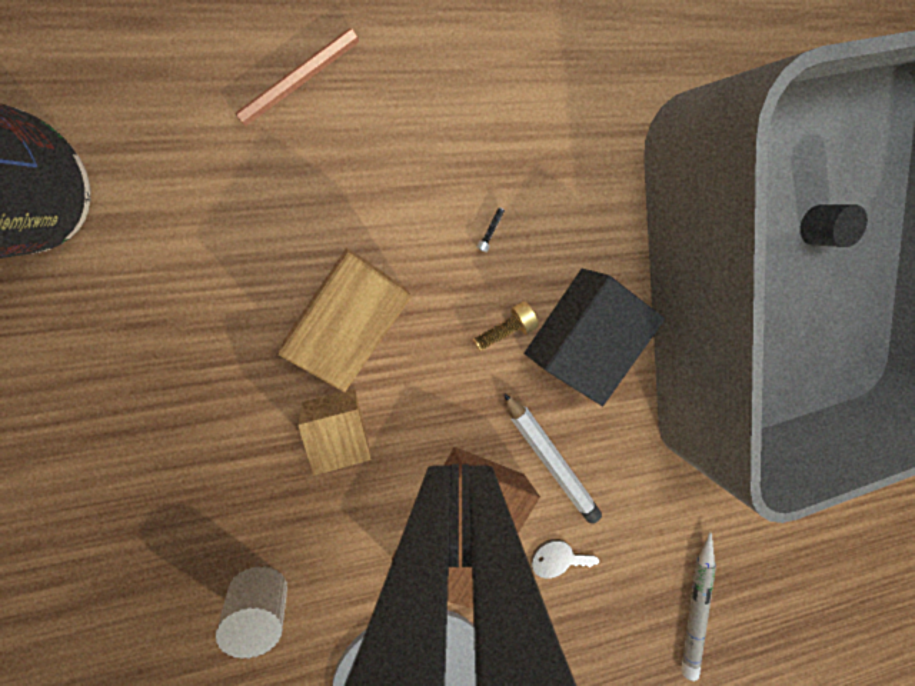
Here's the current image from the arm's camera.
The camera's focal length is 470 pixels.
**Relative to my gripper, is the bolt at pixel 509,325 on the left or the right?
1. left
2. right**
2

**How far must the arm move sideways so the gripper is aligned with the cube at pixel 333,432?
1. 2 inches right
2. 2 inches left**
2

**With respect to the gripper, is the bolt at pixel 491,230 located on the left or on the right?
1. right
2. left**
1

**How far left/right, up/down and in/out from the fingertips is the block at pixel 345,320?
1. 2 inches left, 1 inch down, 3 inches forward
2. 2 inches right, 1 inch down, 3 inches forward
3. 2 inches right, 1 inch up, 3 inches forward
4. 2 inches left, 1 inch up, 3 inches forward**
4

